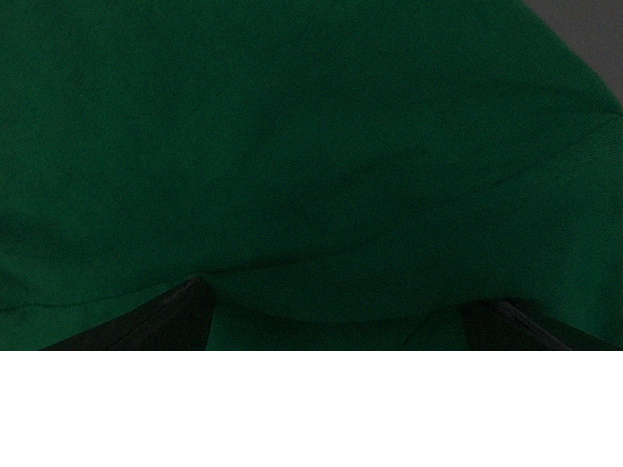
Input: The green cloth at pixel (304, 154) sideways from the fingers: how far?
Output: Measured left/right from the fingertips, the green cloth at pixel (304, 154) sits 0.7 centimeters left.
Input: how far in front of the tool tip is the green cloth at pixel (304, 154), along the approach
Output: Along the tool axis, the green cloth at pixel (304, 154) sits beyond the tool tip by 1.3 centimeters.
